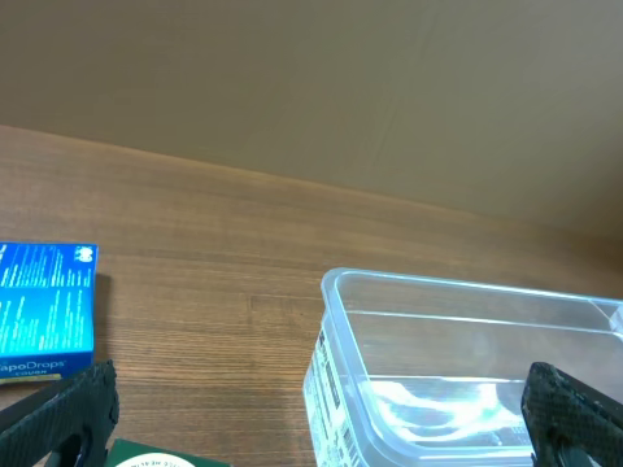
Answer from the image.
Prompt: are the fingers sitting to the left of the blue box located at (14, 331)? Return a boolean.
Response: false

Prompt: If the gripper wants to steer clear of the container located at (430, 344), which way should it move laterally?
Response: left

